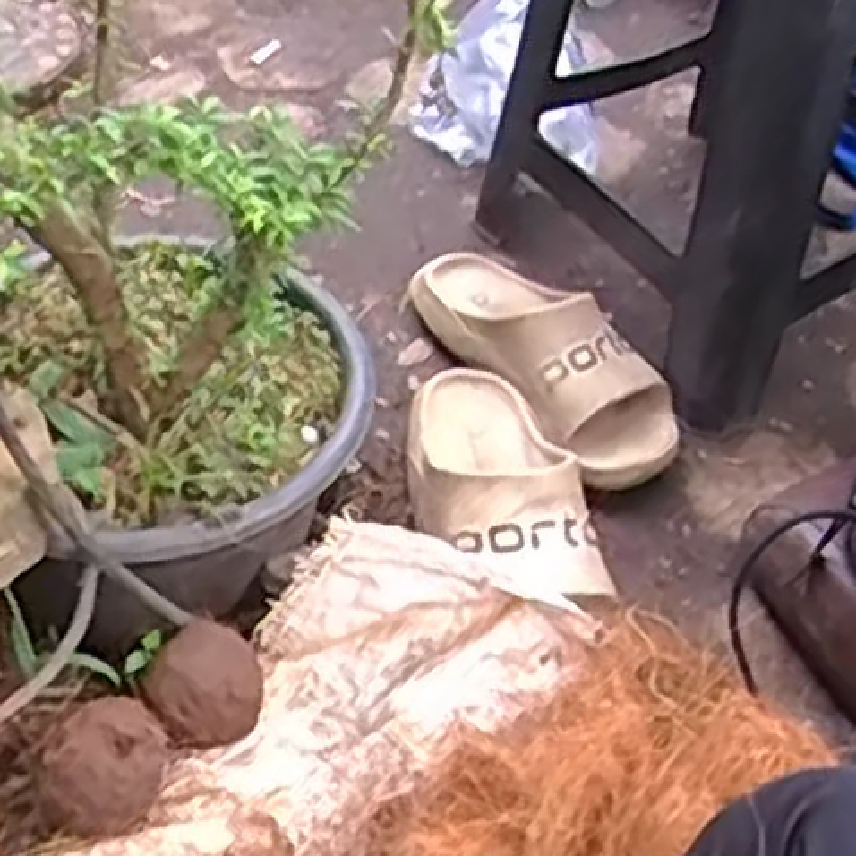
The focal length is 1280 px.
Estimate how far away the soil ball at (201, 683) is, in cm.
72.4
